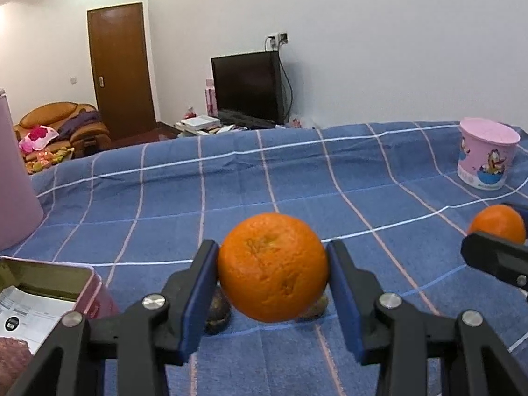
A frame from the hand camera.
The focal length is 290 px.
> How much distance lies between the bigger orange at column 273, row 266 and the blue checked cloth at column 280, row 369, point to point, in cm?
10.5 cm.
> Is the width of the bigger orange above 10 cm? Reply YES or NO.
NO.
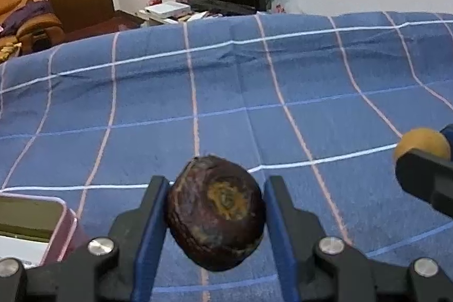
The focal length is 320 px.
> How much distance lies between the dark purple wrinkled fruit at column 215, row 213 and the blue checked cloth at column 278, row 102, point to point, in cm?
23.5 cm.
> Is the width of the dark purple wrinkled fruit above 9 cm? Reply YES or NO.
NO.
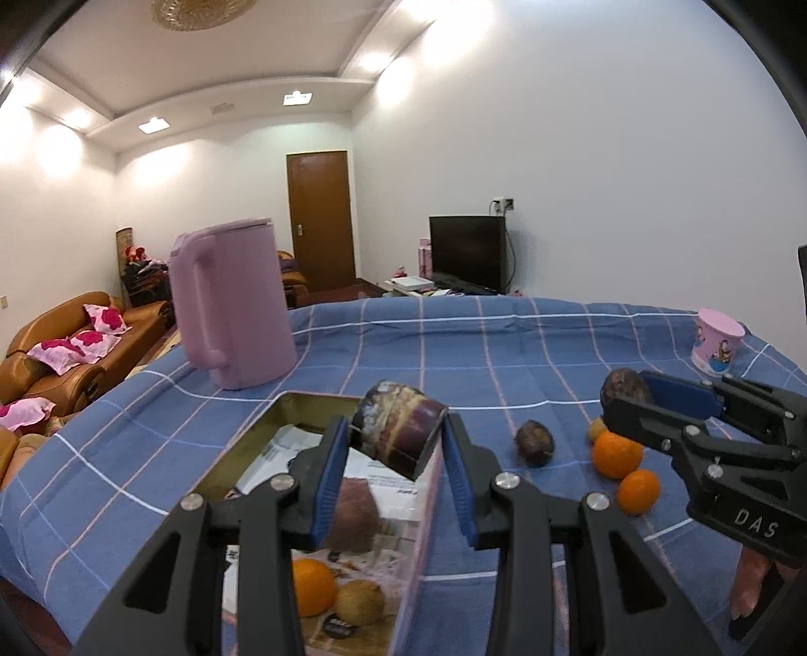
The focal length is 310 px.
> How much distance lies between the orange at column 313, row 588 and the streaked purple-brown fruit at column 398, row 435, point to point, in cm?
9.9 cm.
> Is the width of the streaked purple-brown fruit above 5.6 cm? Reply YES or NO.
NO.
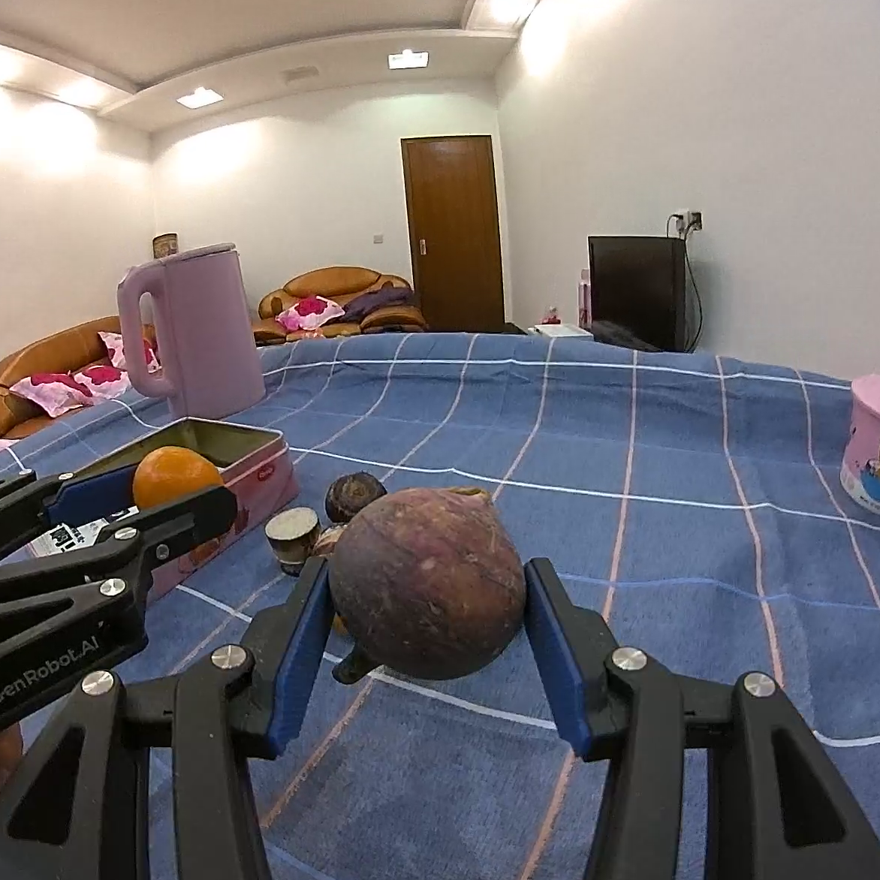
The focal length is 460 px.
> How much distance lies between the tin at column 262, row 469 and the large purple-brown fruit at column 429, row 592, point to point, in cm?
24.2 cm.
> Is the width of the large purple-brown fruit above 8.6 cm? Reply YES or NO.
NO.
